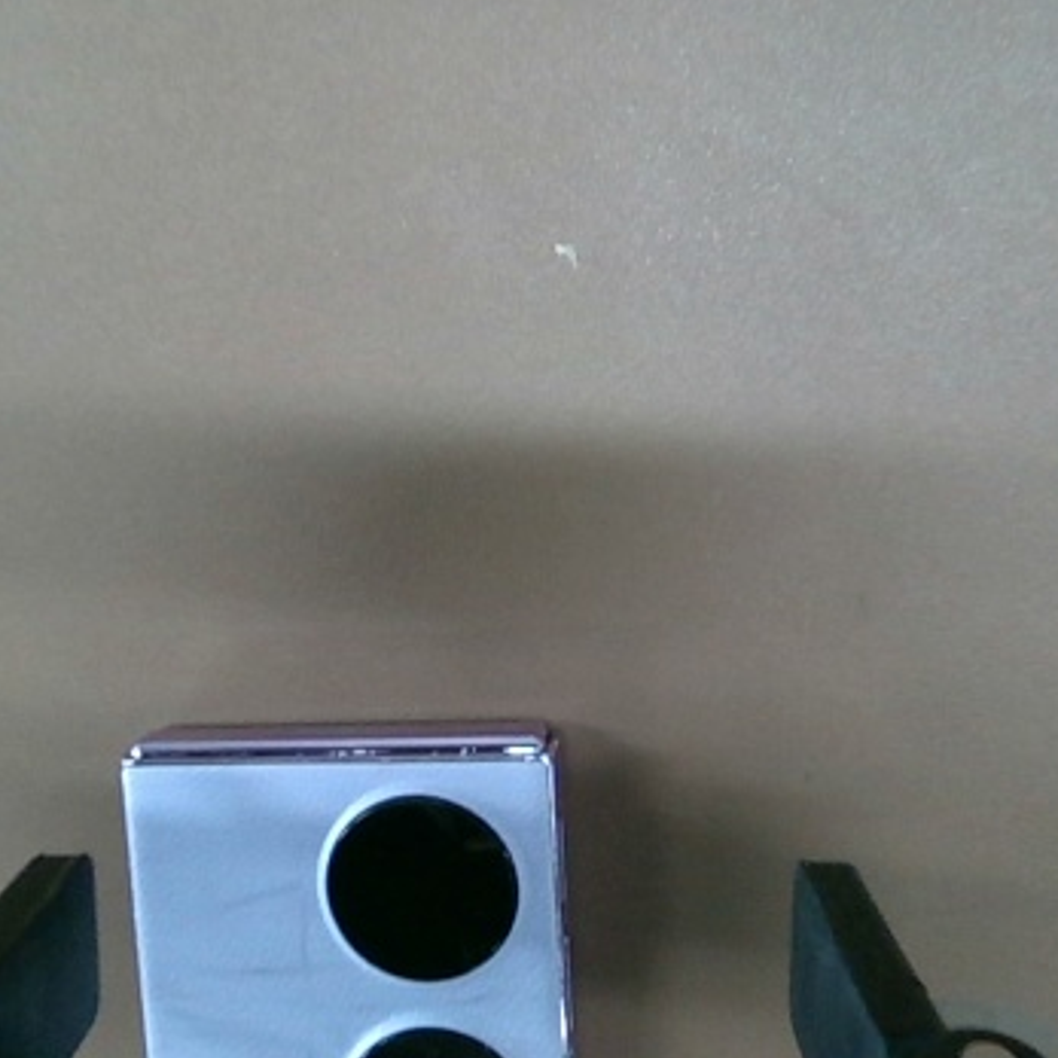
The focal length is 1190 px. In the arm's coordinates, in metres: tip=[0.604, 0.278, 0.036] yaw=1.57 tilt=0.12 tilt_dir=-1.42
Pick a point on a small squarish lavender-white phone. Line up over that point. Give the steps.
Small squarish lavender-white phone: at (346, 885)
Spot straight below the gripper: (477, 807)
Offset right in the picture ≈ -0.022 m
Offset up in the picture ≈ -0.014 m
Picture right, in the arm's axes = (cos(yaw), sin(yaw)) = (cos(1.57), sin(1.57)) = (0.001, 1.000)
Picture up, in the arm's axes = (-sin(yaw), cos(yaw)) = (-1.000, 0.001)
Move = offset right × picture right + offset up × picture up = -0.022 × (0.001, 1.000) + (-0.014) × (-1.000, 0.001) = (0.014, -0.022) m
New position = tip + move = (0.604, 0.278) + (0.014, -0.022) = (0.618, 0.256) m
Length of the move = √(0.014² + (-0.022)²) = 0.026 m
Already lined up (within 0.02 m)? 0.026 ≥ 0.02, so no
